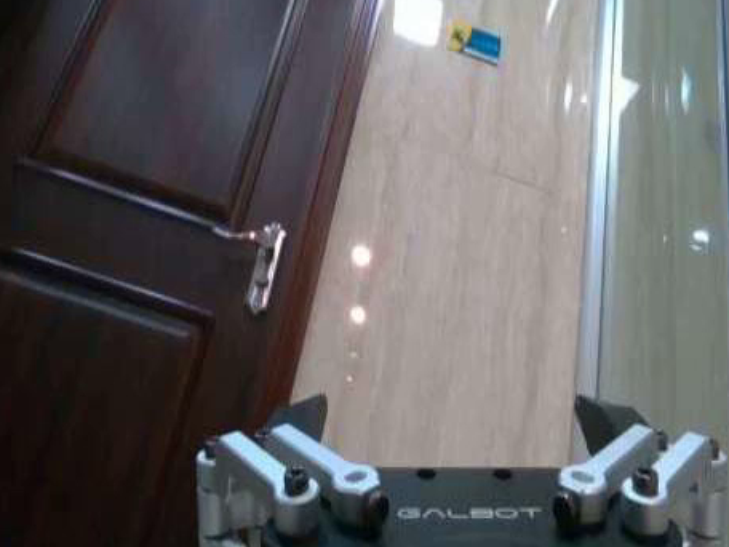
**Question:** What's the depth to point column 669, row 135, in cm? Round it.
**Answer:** Its depth is about 109 centimeters.

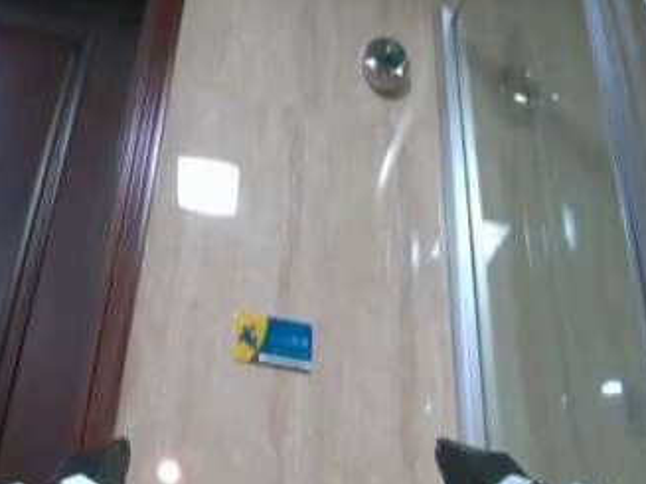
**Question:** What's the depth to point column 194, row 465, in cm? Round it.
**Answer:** Its depth is about 88 centimeters.

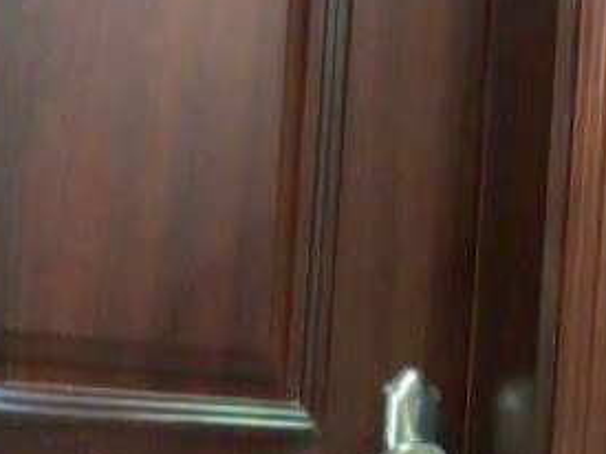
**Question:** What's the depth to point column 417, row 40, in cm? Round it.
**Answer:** Its depth is about 57 centimeters.

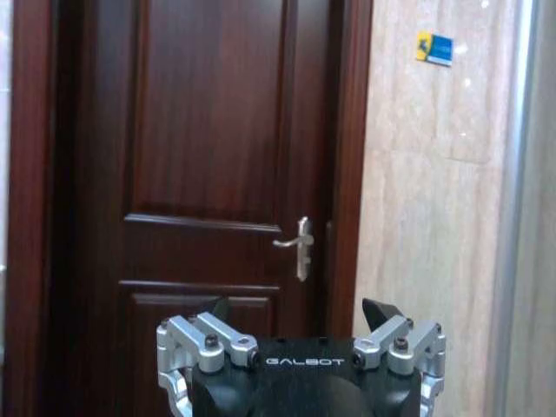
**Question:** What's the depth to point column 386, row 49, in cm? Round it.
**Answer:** Its depth is about 80 centimeters.

